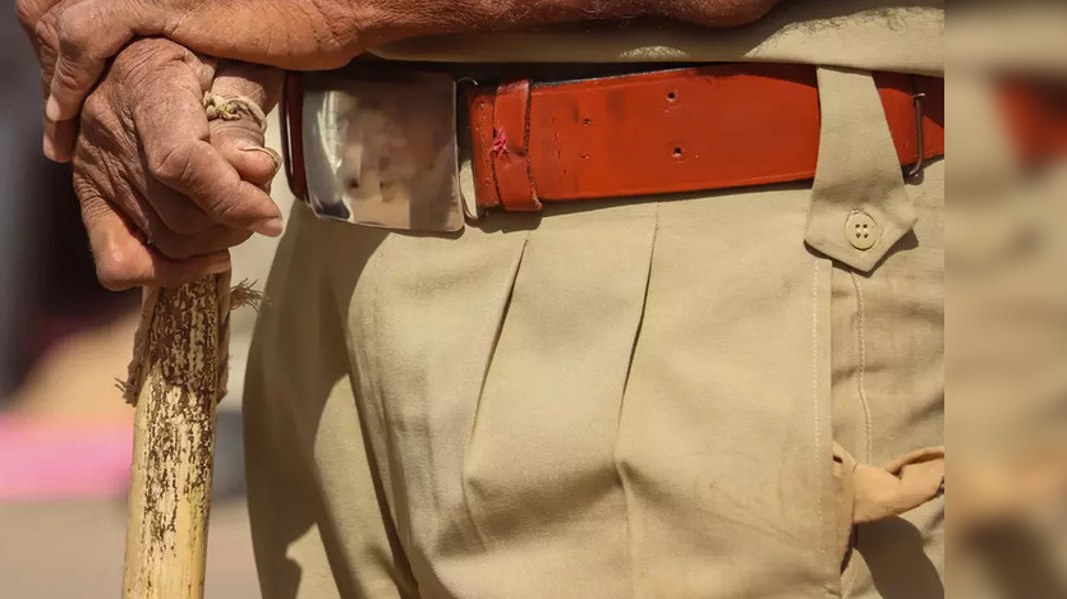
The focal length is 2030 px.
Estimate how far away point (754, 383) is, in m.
0.758
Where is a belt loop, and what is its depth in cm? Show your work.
Location: (856, 174)
Edges: (849, 69), (863, 272)
Size in pixels = sqrt((863 - 849)**2 + (272 - 69)**2) = 203 px
True size ~ 7.5 cm
Depth = focal length * true size / size in pixels = 2030 * 7.5 / 203 = 75.0 cm
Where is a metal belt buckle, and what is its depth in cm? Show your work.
Location: (382, 150)
Edges: (302, 82), (463, 219)
Size in pixels = sqrt((463 - 302)**2 + (219 - 82)**2) = 211 px
True size ~ 8.7 cm
Depth = focal length * true size / size in pixels = 2030 * 8.7 / 211 = 83.7 cm
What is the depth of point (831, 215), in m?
0.750
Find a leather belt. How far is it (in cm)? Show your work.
Location: (652, 132)
Edges: (284, 151), (942, 116)
Size in pixels = sqrt((942 - 284)**2 + (151 - 116)**2) = 659 px
True size ~ 25.0 cm
Depth = focal length * true size / size in pixels = 2030 * 25.0 / 659 = 77.0 cm
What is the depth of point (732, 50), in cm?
75.5
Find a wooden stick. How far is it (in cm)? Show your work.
Location: (176, 443)
Edges: (156, 598), (193, 284)
Size in pixels = sqrt((193 - 156)**2 + (598 - 284)**2) = 316 px
True size ~ 12.9 cm
Depth = focal length * true size / size in pixels = 2030 * 12.9 / 316 = 82.9 cm
